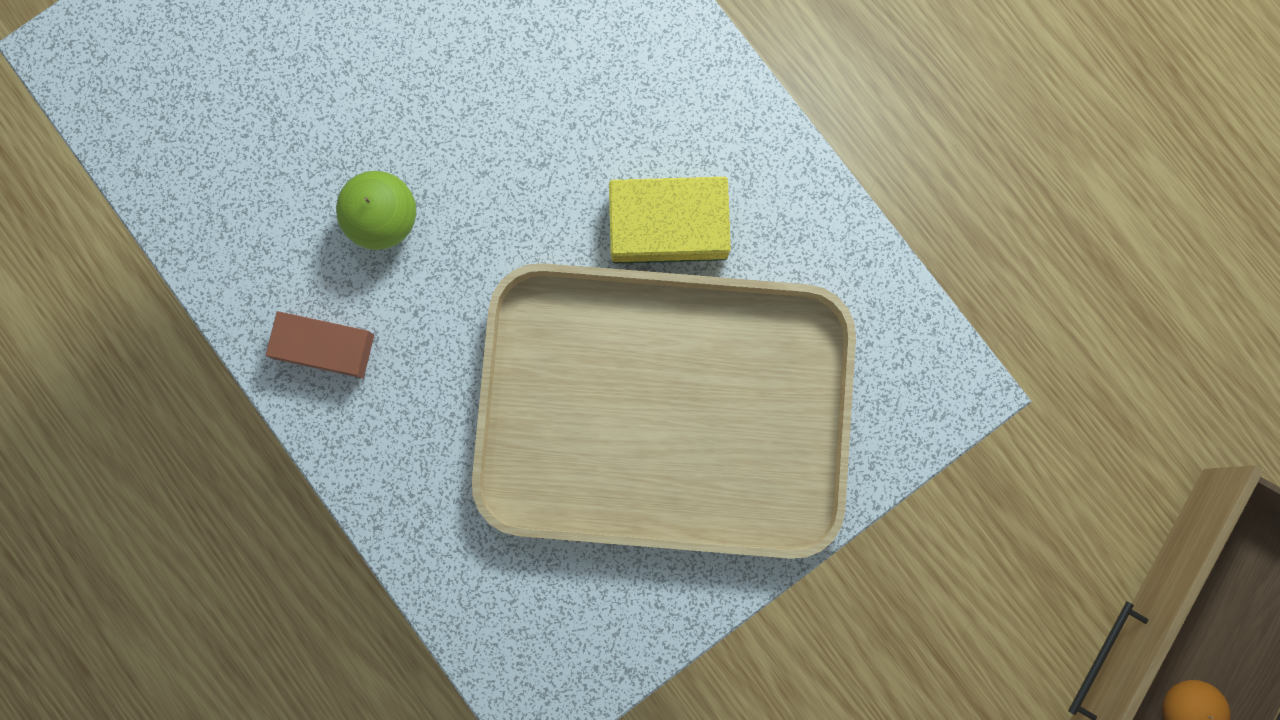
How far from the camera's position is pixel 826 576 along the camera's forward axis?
1758 millimetres

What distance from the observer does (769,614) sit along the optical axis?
1752 mm

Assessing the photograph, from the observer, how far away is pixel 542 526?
1.038 m

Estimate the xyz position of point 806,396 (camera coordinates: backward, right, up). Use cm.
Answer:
(-105.0, 13.9, -3.1)

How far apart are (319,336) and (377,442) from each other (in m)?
0.100

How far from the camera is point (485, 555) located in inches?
40.88

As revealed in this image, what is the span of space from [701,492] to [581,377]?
0.139m

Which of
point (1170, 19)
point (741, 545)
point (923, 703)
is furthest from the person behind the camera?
point (1170, 19)

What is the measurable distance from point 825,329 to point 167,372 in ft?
3.645

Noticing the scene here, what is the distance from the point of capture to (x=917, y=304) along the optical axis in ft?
3.484

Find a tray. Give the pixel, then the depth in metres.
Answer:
(665, 411), 1.049 metres

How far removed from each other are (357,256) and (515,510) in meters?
0.255

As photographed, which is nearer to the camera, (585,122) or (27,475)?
(585,122)

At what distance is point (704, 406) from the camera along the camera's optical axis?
3.442 feet

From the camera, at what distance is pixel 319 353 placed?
1.032 meters

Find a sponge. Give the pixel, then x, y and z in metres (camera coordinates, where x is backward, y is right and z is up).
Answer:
[669,220], at (-1.034, 0.024, 0.115)

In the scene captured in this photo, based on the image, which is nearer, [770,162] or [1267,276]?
[770,162]

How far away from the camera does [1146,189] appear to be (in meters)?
1.822

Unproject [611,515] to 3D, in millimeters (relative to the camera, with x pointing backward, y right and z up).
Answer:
(-1039, -24, -129)
